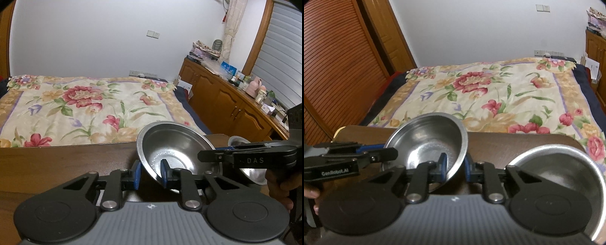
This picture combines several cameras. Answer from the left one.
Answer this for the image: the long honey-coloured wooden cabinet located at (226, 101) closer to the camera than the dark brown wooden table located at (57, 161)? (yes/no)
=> No.
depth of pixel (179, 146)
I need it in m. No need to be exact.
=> 0.23 metres, roughly.
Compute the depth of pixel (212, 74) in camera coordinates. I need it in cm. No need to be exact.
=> 143 centimetres from the camera.
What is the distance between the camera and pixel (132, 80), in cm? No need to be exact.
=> It's roughly 110 centimetres from the lens.
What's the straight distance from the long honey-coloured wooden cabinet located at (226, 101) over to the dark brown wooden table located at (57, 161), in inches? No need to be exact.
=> Approximately 58 inches.
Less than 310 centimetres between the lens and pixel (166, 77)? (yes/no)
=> Yes.
